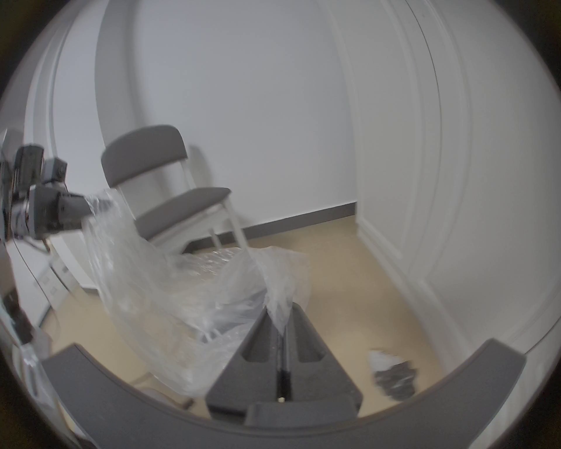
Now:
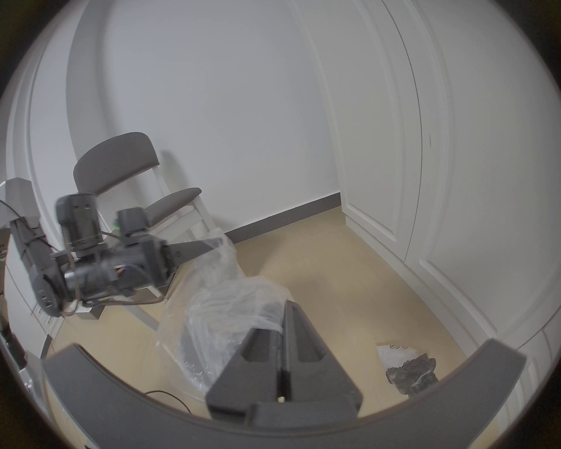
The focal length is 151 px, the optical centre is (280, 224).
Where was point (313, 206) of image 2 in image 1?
[328, 213]
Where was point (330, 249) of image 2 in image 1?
[340, 257]
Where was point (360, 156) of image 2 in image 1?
[379, 176]
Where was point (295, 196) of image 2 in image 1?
[313, 201]
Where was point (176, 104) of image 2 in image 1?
[207, 101]
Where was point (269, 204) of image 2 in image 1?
[287, 206]
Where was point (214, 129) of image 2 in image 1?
[243, 130]
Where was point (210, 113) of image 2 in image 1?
[240, 114]
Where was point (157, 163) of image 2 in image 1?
[185, 157]
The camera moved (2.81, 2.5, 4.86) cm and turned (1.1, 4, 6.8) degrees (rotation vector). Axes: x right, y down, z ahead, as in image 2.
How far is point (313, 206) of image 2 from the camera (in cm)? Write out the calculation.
In image 1: (328, 213)
Lens distortion: small
With the camera's turn undone = (328, 213) rotated by (-1.1, -4, -6.8) degrees = (315, 211)
Shift in y = 211 − 206 = 5 px, too small to triangulate
Depth ≈ 91.7 cm
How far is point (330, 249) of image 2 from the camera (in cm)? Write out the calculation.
In image 1: (340, 257)
Lens distortion: small
With the camera's turn undone = (340, 257) rotated by (-1.1, -4, -6.8) degrees = (332, 253)
Shift in y = 253 − 249 = 4 px, too small to triangulate
Depth ≈ 65.4 cm
